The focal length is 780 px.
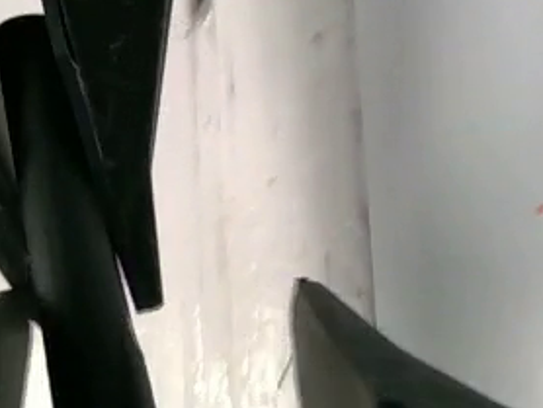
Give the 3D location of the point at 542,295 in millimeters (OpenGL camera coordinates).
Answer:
(94, -32, -282)

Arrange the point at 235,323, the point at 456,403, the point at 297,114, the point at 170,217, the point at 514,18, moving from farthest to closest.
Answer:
the point at 170,217 → the point at 235,323 → the point at 297,114 → the point at 514,18 → the point at 456,403

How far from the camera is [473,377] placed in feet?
0.977

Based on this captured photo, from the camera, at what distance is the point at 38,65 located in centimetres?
12.9

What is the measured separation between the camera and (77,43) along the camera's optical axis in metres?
0.113

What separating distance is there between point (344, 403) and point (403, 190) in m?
0.225

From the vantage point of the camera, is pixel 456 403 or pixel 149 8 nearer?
pixel 456 403

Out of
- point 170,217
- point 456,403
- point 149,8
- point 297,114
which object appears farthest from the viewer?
point 170,217

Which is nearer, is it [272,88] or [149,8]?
[149,8]

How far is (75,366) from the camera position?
0.125m

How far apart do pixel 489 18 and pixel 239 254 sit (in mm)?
161

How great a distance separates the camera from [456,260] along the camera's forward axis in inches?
11.99

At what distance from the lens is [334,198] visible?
346mm

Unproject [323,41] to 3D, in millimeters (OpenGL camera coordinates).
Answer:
(23, 73, -353)

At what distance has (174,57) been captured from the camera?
42.8 cm

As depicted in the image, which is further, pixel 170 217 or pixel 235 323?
pixel 170 217

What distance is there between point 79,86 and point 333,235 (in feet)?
0.768

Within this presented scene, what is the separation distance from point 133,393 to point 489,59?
0.217 metres

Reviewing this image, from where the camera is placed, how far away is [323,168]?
0.351m

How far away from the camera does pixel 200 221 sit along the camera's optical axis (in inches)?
16.04

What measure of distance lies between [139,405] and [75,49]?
59mm

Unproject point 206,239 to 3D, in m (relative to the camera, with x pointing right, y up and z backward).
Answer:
(-0.035, -0.018, -0.403)

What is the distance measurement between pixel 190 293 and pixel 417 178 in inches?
5.87
